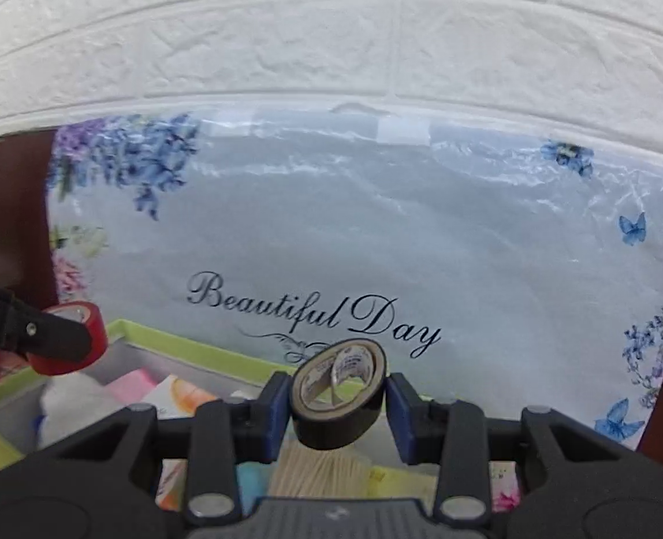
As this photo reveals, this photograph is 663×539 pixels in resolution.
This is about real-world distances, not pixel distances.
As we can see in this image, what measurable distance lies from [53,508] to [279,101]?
0.261 meters

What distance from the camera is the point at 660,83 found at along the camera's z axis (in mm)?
186

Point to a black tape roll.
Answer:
(338, 404)

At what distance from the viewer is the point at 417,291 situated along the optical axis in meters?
0.242

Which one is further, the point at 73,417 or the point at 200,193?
the point at 200,193

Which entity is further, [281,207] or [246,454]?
[281,207]

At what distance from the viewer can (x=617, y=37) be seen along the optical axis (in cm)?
18.9

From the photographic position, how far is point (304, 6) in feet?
0.796

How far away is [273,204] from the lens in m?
0.257

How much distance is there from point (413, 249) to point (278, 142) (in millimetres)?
101

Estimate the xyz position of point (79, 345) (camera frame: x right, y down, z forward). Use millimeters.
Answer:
(-104, 31, 153)

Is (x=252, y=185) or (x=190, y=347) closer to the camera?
(x=252, y=185)

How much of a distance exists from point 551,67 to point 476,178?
0.088 metres

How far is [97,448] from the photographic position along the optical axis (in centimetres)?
7.2

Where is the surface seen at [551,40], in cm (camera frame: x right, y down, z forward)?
(12.9, -13.7, 20.4)

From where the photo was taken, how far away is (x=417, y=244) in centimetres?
23.6

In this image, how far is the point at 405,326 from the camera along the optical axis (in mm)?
249

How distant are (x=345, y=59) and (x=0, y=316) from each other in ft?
0.759
